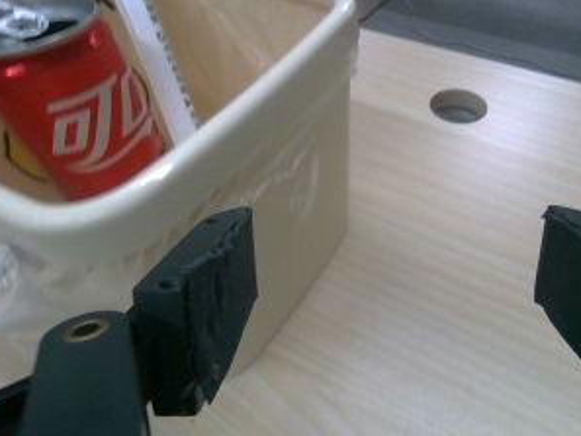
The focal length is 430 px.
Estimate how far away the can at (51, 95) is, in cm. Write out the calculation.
Actual size ≈ 5.1 cm
Opposite edges: (7, 122), (121, 55)
Size in the image = √((121 − 7)² + (122 − 55)²) = 132 px
Depth = focal length × actual size ÷ size in the image = 430 × 5.1 ÷ 132 = 16.6 cm
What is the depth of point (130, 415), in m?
0.046
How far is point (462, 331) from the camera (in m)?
0.239
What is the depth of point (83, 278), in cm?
12.8
